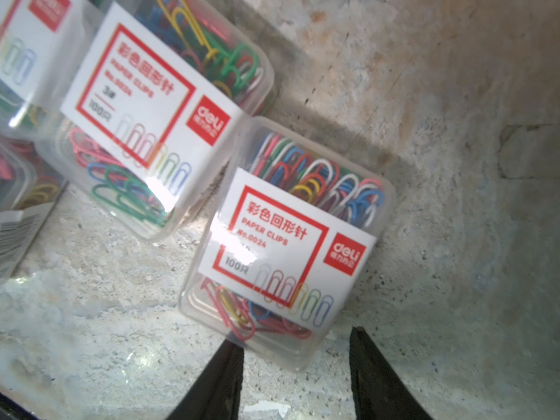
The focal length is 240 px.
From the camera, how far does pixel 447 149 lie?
0.297ft

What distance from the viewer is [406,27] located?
0.086 m

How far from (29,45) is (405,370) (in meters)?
0.182

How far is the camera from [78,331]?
123 millimetres

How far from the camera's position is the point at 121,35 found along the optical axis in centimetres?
7.4

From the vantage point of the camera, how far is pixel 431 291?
0.328 ft

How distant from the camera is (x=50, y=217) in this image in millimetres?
115

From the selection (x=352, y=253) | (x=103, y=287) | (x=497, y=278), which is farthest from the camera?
(x=103, y=287)

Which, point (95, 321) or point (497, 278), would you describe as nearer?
point (497, 278)

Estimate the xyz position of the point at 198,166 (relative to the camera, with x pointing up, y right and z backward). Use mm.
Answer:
(13, -26, -77)

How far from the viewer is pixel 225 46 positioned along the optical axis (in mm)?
76

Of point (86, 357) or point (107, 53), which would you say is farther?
point (86, 357)

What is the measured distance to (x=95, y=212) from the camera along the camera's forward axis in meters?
0.113

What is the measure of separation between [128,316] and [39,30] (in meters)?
0.108

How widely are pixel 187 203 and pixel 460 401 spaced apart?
14.5 centimetres

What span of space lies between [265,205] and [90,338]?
118 millimetres

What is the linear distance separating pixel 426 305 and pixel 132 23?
145 mm

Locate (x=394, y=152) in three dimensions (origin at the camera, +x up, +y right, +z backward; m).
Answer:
(0.022, 0.047, -0.093)

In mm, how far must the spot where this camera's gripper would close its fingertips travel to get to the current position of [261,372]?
33

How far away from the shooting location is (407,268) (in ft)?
0.328

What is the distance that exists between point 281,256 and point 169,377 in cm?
9.5

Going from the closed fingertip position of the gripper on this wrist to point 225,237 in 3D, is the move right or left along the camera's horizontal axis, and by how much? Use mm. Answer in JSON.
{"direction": "left", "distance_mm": 24}

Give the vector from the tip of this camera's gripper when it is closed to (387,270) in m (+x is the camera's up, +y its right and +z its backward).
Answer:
(0.025, 0.041, -0.006)

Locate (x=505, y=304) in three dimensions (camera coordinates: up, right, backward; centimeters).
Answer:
(-3.8, 9.7, -9.6)

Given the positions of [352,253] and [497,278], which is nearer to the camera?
[352,253]

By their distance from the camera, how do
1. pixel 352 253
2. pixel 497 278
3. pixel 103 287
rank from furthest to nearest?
pixel 103 287
pixel 497 278
pixel 352 253

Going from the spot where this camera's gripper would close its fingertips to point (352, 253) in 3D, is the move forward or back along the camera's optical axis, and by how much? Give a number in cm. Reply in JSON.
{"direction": "back", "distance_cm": 2.1}
